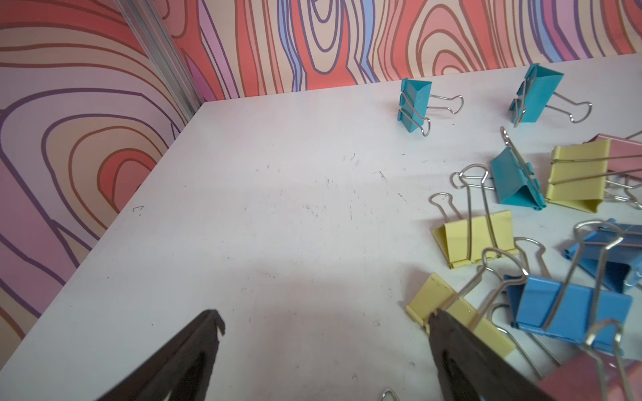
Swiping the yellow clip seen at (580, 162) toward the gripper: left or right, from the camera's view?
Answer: left
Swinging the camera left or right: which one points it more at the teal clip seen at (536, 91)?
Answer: right
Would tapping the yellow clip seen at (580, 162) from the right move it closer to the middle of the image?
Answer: yes
